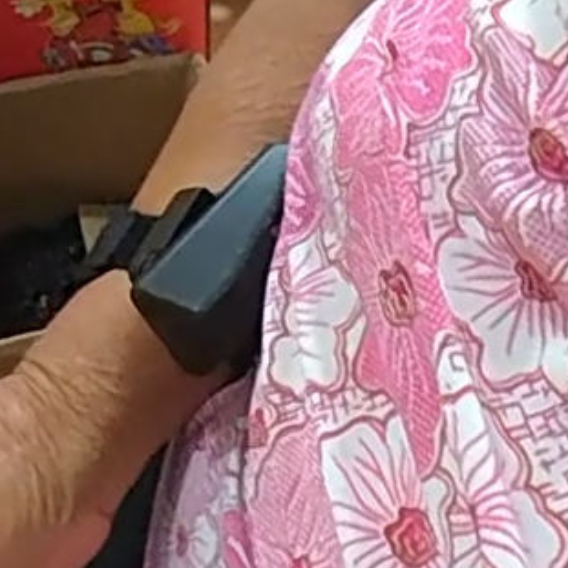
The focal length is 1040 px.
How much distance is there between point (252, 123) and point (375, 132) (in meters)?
0.110

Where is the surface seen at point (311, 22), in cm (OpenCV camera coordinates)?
(0.9, -8.6, 33.4)

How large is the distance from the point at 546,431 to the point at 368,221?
0.060 meters

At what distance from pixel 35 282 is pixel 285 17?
0.763 metres

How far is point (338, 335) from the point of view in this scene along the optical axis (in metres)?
0.240

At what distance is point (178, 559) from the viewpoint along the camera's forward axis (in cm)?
31.4

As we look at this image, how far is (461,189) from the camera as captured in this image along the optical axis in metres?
0.202

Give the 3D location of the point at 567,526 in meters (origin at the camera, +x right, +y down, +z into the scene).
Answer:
(0.050, 0.042, 0.186)

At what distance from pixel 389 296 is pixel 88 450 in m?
0.117

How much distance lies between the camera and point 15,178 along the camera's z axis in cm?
100.2

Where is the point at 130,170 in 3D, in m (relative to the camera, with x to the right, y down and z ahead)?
(-0.155, -0.115, 1.041)

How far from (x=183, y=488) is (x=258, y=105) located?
12.2 centimetres

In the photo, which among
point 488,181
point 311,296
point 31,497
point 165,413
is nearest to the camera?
point 488,181

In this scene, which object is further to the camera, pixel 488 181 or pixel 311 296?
pixel 311 296

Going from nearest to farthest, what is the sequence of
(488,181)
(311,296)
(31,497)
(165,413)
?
(488,181), (311,296), (31,497), (165,413)

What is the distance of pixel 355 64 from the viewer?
0.791 ft

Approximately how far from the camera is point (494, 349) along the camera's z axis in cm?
19.9

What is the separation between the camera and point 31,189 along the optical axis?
102.2cm

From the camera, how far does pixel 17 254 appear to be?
1.062 metres

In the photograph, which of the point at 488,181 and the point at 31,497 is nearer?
the point at 488,181

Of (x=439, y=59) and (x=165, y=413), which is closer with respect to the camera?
(x=439, y=59)

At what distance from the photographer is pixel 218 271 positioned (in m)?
0.272
